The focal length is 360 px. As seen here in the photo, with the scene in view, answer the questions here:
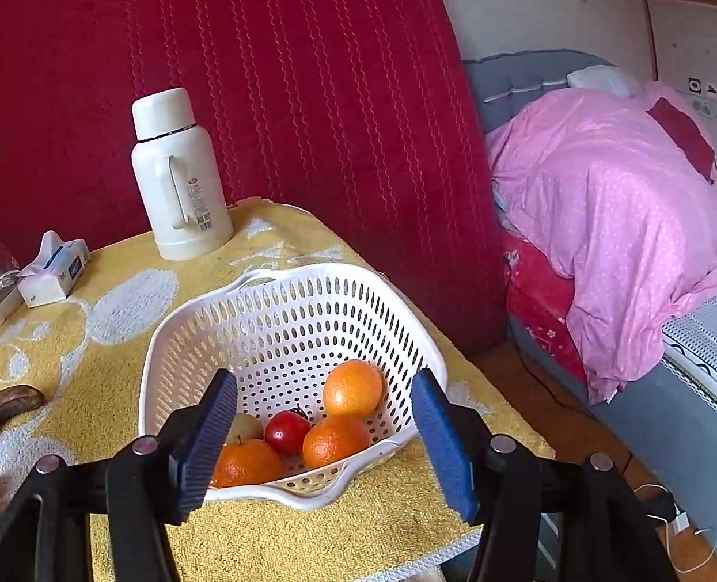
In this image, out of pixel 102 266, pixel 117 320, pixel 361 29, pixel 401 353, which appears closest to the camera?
pixel 401 353

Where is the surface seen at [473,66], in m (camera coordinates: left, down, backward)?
(-0.485, -0.890, -1.164)

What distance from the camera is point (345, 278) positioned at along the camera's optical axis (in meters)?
0.265

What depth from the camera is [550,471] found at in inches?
2.86

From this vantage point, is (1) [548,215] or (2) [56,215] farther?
(1) [548,215]

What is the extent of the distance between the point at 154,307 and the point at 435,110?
959 mm

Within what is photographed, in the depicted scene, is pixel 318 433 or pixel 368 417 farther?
pixel 368 417

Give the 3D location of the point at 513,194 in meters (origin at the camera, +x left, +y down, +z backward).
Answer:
(-0.550, -0.330, -1.124)

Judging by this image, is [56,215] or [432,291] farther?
[432,291]

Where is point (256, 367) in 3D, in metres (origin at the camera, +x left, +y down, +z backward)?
(0.081, 0.062, -0.270)

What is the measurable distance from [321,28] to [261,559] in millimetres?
1112

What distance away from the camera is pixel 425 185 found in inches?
39.65

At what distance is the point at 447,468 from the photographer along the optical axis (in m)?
0.081

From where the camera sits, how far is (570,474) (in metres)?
0.071

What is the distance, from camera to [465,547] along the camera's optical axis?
150 mm

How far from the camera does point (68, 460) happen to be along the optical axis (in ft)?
0.621

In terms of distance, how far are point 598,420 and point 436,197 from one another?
2.824 ft

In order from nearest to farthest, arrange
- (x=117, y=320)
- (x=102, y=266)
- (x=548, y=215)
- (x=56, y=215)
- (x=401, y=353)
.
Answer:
(x=401, y=353), (x=117, y=320), (x=102, y=266), (x=56, y=215), (x=548, y=215)

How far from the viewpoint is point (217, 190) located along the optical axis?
1.550 ft

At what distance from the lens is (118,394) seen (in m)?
0.255

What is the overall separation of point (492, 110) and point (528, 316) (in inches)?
32.11

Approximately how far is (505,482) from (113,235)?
38.89 inches

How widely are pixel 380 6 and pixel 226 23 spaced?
1.546 ft
